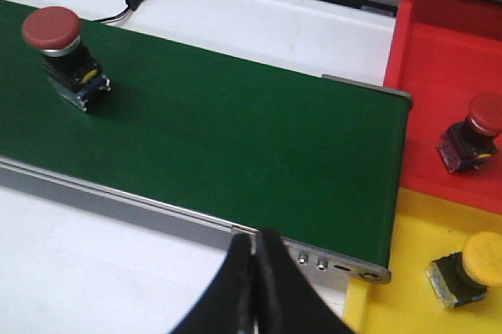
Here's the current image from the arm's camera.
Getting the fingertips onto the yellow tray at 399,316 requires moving 11 cm right, 17 cm down and 18 cm forward.
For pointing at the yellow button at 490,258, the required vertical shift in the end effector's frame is down.
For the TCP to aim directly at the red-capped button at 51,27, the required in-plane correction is 14 cm left and 4 cm up.
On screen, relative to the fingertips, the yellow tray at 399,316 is lower.
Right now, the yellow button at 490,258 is 23 cm from the gripper tips.
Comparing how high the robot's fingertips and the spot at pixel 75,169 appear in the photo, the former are lower.
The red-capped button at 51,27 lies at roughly 29 cm from the camera.
